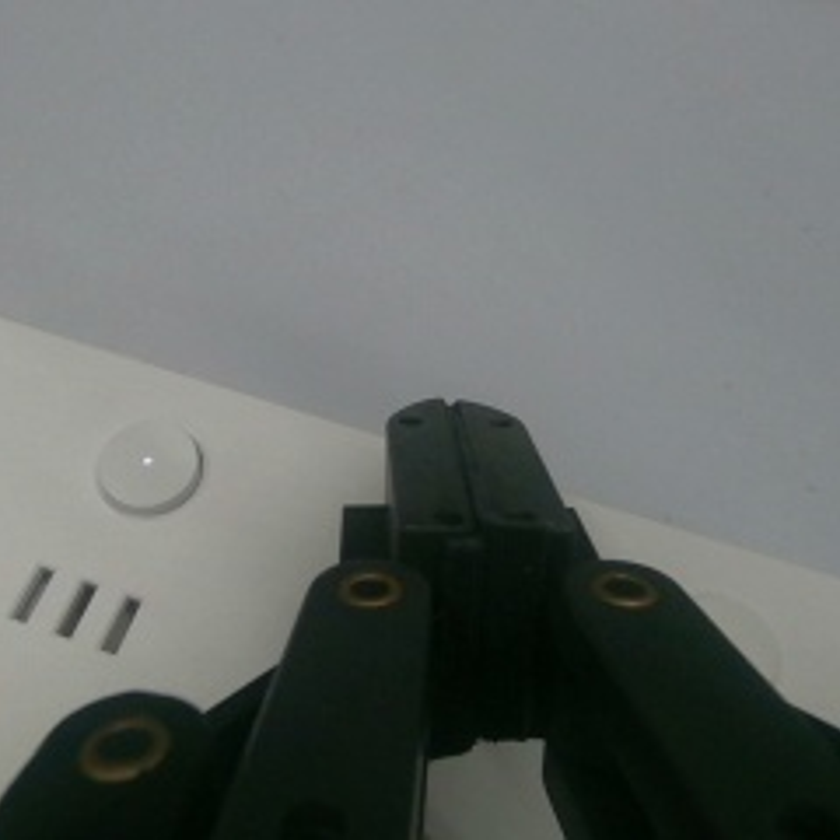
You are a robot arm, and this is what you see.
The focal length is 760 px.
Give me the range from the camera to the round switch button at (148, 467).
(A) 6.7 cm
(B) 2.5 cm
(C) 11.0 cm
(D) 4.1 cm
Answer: C
